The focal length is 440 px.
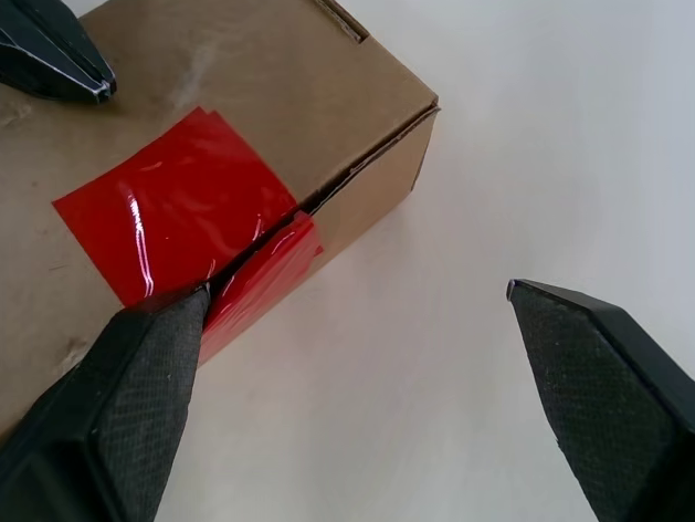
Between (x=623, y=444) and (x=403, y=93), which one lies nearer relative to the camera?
(x=623, y=444)

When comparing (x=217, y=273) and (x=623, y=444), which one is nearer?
(x=623, y=444)

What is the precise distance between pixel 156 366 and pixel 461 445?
3.85 inches

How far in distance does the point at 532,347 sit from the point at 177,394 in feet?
0.240

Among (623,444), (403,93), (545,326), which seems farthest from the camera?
(403,93)

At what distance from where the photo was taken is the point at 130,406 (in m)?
0.062

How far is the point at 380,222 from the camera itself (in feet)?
0.533

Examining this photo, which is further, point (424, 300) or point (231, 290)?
point (424, 300)

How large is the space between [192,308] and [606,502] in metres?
0.082

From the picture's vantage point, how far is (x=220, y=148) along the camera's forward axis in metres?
0.114

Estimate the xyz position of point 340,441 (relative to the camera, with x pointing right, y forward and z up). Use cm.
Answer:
(-0.2, 14.1, -5.8)

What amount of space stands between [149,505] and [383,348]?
0.092 m

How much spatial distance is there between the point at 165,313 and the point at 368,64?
0.282 feet

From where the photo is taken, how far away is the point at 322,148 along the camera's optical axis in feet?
0.371

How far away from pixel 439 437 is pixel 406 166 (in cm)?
8.5

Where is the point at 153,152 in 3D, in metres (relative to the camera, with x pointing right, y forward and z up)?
(-0.052, 0.114, 0.029)

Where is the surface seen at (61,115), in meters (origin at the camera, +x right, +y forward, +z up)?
(-0.079, 0.118, 0.040)

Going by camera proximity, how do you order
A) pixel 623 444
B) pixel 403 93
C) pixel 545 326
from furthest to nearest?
1. pixel 403 93
2. pixel 545 326
3. pixel 623 444

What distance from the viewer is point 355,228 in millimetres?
148

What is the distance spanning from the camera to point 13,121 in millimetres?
117

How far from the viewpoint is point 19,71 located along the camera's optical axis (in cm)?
11.3

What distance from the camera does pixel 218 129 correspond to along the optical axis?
0.380ft

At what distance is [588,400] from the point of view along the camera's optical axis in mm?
73
